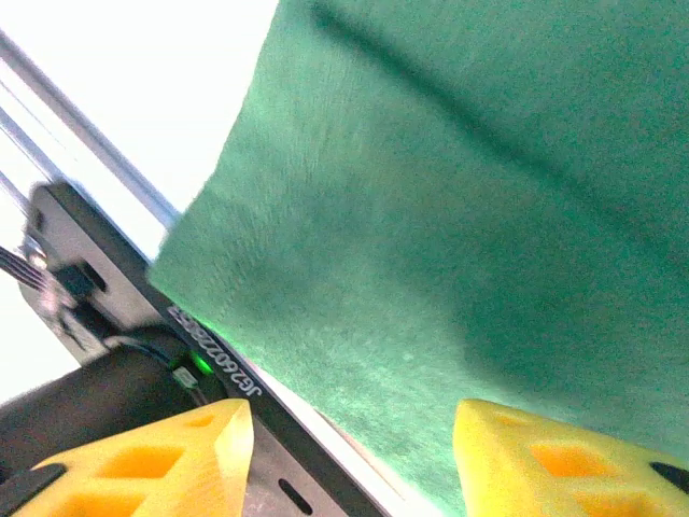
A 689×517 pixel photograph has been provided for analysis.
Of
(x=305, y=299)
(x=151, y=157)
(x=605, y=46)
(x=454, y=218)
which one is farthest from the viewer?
(x=151, y=157)

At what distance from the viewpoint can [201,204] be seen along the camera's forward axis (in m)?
0.128

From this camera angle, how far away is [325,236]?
0.380ft

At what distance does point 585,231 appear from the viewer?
8.6cm

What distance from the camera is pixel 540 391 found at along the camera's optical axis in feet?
0.330

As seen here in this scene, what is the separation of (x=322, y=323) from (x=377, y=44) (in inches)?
2.88

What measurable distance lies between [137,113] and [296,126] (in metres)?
0.067

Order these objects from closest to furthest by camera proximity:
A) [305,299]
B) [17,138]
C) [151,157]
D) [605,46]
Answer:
[605,46] < [305,299] < [151,157] < [17,138]

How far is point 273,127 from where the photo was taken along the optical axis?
111 millimetres

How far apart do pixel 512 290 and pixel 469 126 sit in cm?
3.8

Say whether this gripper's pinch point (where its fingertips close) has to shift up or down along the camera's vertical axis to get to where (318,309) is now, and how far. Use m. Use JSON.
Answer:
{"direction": "up", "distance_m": 0.021}

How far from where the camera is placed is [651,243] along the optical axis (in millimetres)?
82

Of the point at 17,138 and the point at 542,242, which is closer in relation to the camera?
the point at 542,242

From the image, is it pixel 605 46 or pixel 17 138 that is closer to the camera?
pixel 605 46

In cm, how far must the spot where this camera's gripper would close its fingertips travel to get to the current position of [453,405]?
3.3

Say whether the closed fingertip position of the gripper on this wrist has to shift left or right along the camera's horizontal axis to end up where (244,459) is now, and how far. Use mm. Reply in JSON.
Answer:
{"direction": "left", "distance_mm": 23}

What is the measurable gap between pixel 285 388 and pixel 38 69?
15.1 centimetres

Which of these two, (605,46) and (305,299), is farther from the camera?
(305,299)

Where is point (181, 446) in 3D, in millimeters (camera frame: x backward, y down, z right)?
(-69, 30, -27)

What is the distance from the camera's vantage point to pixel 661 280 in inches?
3.26

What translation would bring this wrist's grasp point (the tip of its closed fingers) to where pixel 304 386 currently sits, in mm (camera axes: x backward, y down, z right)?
(-39, 4, -15)

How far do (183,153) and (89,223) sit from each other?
0.055m

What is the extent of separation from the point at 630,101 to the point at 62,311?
0.679 ft

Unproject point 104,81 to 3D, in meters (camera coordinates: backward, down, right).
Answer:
(-0.142, -0.062, -0.082)

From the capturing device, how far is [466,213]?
3.77 inches

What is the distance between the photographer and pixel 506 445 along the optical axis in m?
0.068

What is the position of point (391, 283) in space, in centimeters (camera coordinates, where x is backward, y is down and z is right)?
(-10.9, 0.5, 1.2)
